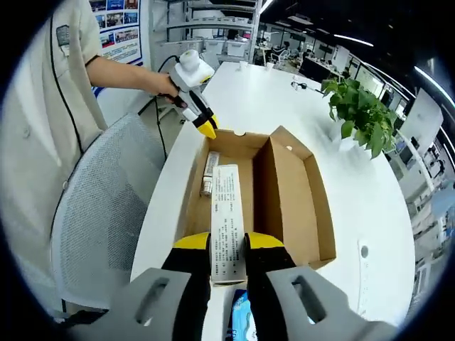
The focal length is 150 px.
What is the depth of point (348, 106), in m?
0.363
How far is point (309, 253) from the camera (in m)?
0.225
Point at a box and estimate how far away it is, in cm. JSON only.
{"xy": [291, 192], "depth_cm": 28.4}
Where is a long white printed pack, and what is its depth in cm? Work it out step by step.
Location: (227, 213)
Edge pixels: (211, 225), (243, 224)
Size in pixels = √((243 - 211)² + (225 - 224)²) = 32 px
True size ≈ 2.6 cm
Distance = focal length · true size / size in pixels = 150 · 2.6 / 32 = 12.2 cm
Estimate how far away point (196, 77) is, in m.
0.252
